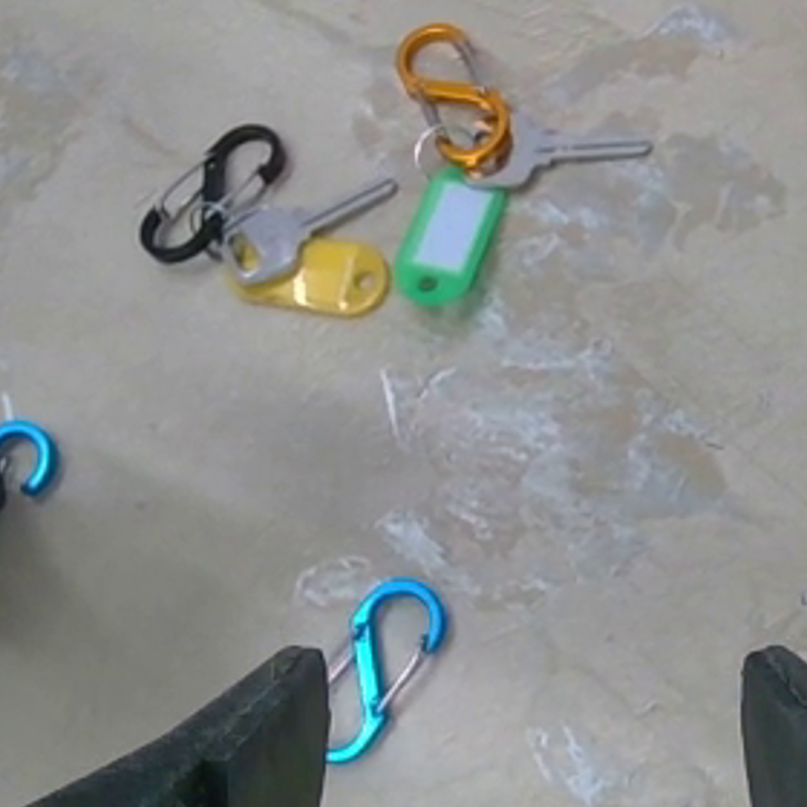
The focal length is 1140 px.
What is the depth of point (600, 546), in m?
0.294
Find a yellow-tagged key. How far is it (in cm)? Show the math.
Position in the image: (338, 278)
Edges: (304, 310), (317, 237)
Span in pixels = √((317 - 304)² + (310 - 237)²) = 74 px
Real span ≈ 2.2 cm
Distance from the camera = focal length · real span / span in pixels = 1140 · 2.2 / 74 = 33.9 cm
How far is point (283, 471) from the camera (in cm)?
31.0
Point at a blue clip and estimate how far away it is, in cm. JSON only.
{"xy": [379, 701], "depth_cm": 28.9}
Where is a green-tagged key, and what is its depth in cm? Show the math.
Position in the image: (459, 211)
Edges: (409, 225), (484, 255)
Span in pixels = √((484 - 409)² + (255 - 225)²) = 81 px
Real span ≈ 2.3 cm
Distance from the camera = focal length · real span / span in pixels = 1140 · 2.3 / 81 = 32.4 cm
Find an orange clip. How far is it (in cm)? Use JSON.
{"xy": [436, 90], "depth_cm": 32.5}
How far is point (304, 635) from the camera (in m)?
0.299
